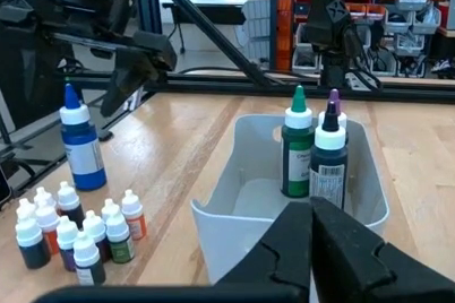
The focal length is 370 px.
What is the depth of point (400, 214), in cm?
38.2
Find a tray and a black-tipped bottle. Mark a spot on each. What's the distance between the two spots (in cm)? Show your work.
Tray: at (247, 201), depth ≈ 39.8 cm
Black-tipped bottle: at (328, 164), depth ≈ 32.8 cm
Difference across the image ≈ 8.9 cm
Depth difference = 39.8 - 32.8 = 7.0 cm
Distance = √(difference across the image² + depth difference²) = √(8.9² + 7.0²) = 11.3 cm
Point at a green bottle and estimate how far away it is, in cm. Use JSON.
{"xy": [298, 130], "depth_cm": 36.7}
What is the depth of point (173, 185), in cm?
43.0
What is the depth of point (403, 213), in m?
0.38
